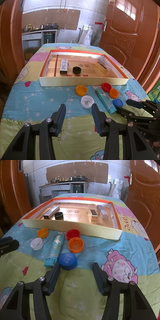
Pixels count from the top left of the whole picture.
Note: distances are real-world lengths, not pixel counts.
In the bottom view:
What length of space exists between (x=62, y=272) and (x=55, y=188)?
1.929 meters

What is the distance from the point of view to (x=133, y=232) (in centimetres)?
19.5

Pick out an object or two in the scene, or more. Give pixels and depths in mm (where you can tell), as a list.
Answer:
- clear box [102,212]
- white cap [37,244]: 153 mm
- teal box [54,249]: 137 mm
- orange cap [76,244]: 148 mm
- blue cap [67,261]: 114 mm
- shallow cardboard tray [73,226]: 169 mm

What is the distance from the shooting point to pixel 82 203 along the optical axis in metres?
0.336

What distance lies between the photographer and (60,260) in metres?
0.116

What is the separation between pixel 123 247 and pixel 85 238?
9.1 centimetres

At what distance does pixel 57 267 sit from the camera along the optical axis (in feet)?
0.333

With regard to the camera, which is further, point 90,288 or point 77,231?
point 77,231

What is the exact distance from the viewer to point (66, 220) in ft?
0.744

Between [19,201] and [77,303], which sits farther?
[19,201]

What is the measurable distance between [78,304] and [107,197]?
2.124ft

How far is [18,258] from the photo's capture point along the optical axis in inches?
5.08

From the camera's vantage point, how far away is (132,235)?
0.185 m

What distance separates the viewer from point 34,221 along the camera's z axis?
184 millimetres

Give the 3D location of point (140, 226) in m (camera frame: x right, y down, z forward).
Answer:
(0.237, -0.058, 0.226)

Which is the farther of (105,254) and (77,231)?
(77,231)

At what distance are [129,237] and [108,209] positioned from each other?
0.169 meters

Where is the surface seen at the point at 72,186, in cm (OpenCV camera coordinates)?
(-15.3, -126.1, 144.2)
